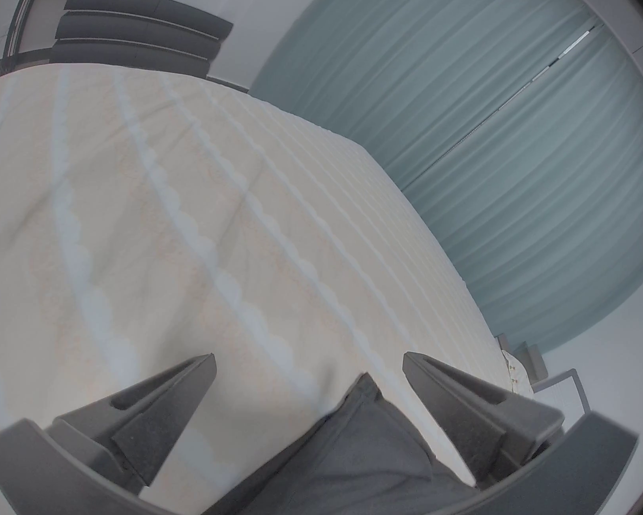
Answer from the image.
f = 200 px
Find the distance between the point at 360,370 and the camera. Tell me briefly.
Approximately 168 millimeters.

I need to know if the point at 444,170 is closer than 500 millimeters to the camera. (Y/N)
N

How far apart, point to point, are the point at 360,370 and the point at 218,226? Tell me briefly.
Around 172 millimeters, point to point.

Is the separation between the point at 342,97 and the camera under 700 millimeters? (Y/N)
N

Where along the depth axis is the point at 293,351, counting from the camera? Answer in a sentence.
It's 136 millimeters away.

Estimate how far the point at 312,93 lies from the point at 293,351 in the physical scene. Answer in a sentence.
It's about 1796 millimeters.

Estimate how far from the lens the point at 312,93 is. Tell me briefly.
About 1329 millimeters.

